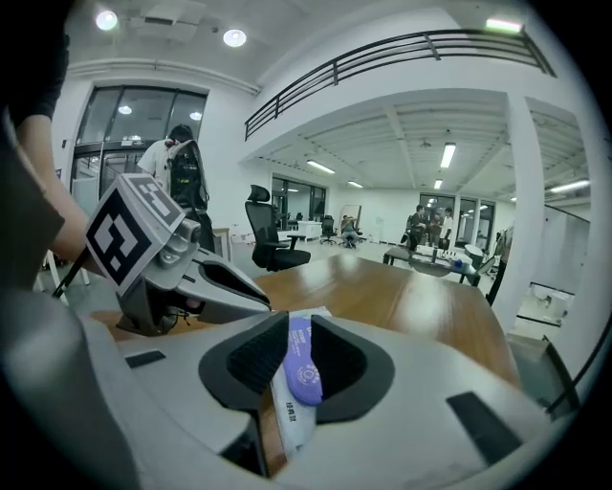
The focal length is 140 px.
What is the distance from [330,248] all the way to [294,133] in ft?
11.398

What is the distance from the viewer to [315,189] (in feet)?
18.977

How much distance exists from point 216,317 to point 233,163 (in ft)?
14.844

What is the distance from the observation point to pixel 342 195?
6.166 meters

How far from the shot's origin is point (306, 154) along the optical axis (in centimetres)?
356.4

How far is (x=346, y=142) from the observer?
8.717ft

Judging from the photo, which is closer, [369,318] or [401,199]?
[369,318]

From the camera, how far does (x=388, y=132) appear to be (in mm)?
2016

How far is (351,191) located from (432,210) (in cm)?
343.7

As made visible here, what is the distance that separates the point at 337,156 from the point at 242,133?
109.75 inches

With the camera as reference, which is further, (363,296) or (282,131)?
(282,131)

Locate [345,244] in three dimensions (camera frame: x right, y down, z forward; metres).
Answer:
(1.585, 0.032, 5.348)

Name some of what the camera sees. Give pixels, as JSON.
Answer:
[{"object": "purple lid", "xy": [304, 366]}]

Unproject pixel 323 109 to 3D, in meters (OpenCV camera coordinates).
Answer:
(0.274, -1.848, 1.561)

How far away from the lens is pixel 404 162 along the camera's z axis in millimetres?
3003

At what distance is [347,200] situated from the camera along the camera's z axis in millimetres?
6144

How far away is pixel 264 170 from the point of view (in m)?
4.213

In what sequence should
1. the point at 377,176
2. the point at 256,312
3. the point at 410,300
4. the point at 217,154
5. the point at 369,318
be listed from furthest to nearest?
the point at 377,176
the point at 217,154
the point at 410,300
the point at 369,318
the point at 256,312
